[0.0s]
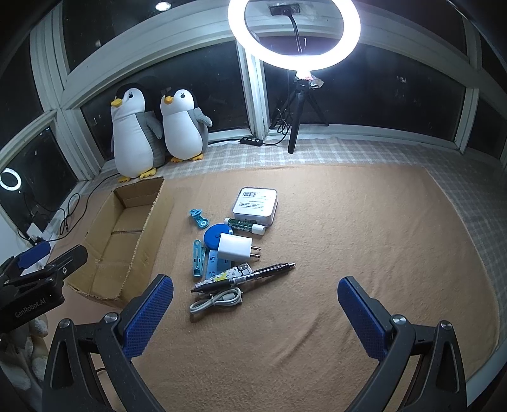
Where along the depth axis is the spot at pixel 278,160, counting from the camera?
About 18.2 in
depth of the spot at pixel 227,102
About 20.1 in
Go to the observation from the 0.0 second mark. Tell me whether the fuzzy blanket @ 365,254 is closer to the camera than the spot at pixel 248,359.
No
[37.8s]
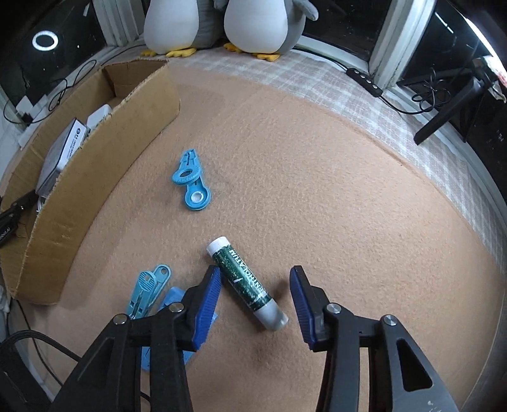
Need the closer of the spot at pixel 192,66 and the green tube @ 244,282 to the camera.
The green tube @ 244,282
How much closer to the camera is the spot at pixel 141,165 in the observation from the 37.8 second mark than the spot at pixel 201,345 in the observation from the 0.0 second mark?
2.1 in
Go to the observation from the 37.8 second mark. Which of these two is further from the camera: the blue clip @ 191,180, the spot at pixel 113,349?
The blue clip @ 191,180
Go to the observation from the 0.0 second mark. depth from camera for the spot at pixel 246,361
About 7.6 in
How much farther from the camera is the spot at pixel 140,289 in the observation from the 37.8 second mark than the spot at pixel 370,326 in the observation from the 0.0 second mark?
1.4 in
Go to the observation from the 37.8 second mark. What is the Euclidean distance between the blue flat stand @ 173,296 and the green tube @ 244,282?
About 2.0 in
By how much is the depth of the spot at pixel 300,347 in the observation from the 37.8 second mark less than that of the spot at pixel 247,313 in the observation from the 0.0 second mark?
4.8 in
